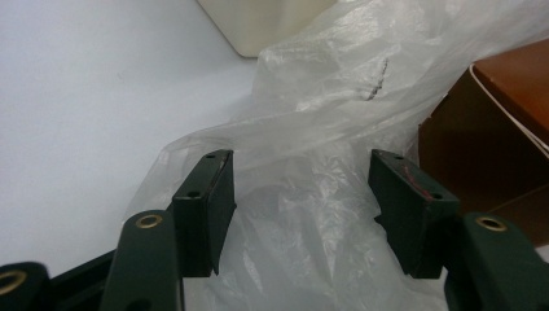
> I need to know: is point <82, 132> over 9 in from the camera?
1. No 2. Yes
1
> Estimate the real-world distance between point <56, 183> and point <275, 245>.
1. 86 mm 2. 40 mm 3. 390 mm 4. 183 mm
1
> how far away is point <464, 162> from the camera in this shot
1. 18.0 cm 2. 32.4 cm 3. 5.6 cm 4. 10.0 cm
4
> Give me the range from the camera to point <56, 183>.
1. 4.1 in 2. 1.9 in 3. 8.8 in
1
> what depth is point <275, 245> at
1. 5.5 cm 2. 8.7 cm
2
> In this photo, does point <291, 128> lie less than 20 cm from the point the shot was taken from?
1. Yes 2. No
1
